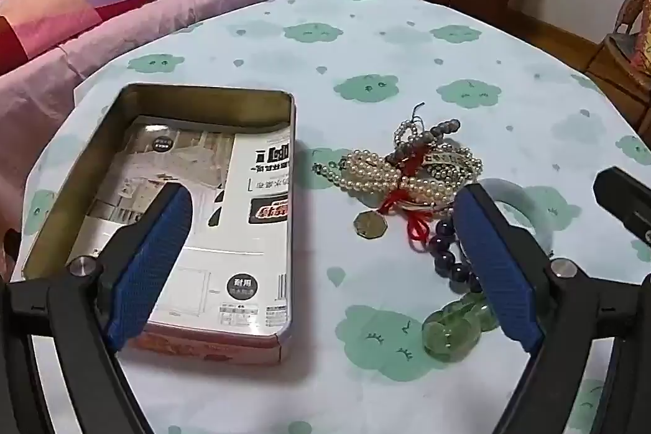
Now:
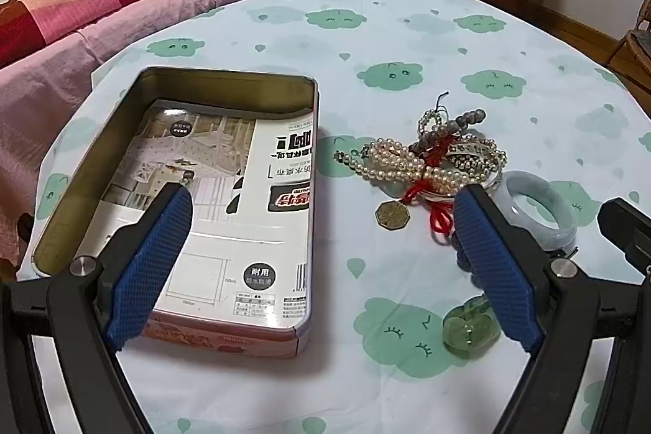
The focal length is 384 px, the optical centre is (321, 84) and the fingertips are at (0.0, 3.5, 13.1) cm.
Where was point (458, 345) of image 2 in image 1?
[437, 348]
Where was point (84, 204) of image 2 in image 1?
[70, 220]
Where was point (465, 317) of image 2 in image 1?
[444, 321]
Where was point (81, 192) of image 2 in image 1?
[67, 207]
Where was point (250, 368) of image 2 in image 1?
[236, 376]
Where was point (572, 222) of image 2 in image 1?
[549, 226]
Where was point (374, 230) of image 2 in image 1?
[353, 239]
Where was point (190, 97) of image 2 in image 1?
[171, 113]
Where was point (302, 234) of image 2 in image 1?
[282, 244]
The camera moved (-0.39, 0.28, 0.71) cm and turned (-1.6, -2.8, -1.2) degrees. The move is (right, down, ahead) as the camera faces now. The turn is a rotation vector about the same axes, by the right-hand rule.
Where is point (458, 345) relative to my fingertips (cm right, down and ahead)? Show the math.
Match in image 1: (437, 348)
Lens distortion: too large to triangulate
Depth by eye ≈ 15.8 cm
Right of the camera ≈ 7.2 cm
Down from the camera ≈ 13.7 cm
From the fingertips = (right, down, depth) - fingertips = (7.2, 13.7, 15.8) - (0.0, 3.5, 13.1) = (7.2, 10.2, 2.7) cm
Between the fingers? no
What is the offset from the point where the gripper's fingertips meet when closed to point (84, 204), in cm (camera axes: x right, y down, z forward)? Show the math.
Match in image 1: (70, 220)
Lens distortion: too large to triangulate
Depth by eye ≈ 20.5 cm
Right of the camera ≈ -15.3 cm
Down from the camera ≈ 7.8 cm
From the fingertips = (right, down, depth) - fingertips = (-15.3, 7.8, 20.5) - (0.0, 3.5, 13.1) = (-15.3, 4.3, 7.4) cm
Between the fingers? no
